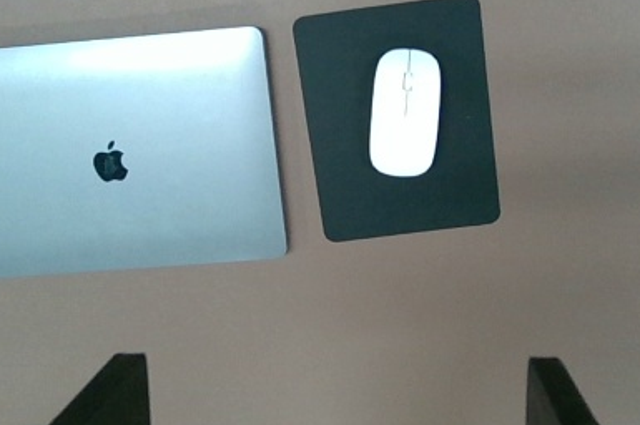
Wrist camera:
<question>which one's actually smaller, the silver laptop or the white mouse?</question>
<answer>white mouse</answer>
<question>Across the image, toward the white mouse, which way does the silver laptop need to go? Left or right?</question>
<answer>right</answer>
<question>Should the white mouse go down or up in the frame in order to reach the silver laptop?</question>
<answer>down</answer>
